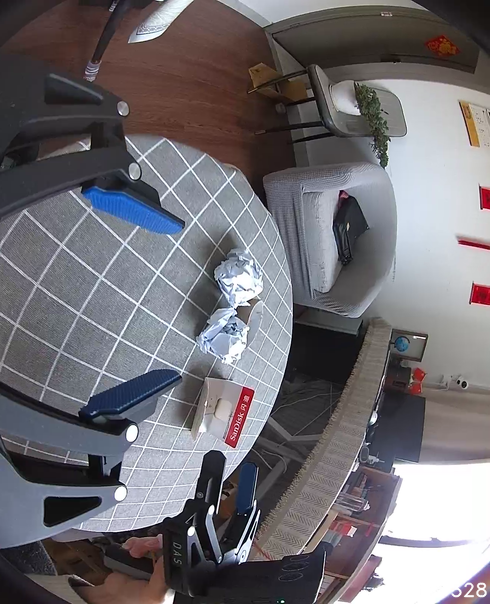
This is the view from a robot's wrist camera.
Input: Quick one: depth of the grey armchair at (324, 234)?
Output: 93.6 cm
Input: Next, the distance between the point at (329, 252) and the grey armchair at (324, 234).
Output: 11.2 cm
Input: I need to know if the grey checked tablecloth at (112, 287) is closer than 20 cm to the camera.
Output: Yes
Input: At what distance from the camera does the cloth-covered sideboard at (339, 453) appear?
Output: 71.5 cm
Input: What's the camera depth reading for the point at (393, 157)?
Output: 98.9 cm
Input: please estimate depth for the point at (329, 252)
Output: 101.2 cm
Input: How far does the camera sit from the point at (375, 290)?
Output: 106.5 cm
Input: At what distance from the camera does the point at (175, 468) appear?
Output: 23.1 cm
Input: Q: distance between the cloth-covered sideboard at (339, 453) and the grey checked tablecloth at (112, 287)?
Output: 96.6 cm
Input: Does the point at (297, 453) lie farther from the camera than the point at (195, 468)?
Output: Yes
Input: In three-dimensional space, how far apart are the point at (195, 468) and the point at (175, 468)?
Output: 3.9 cm
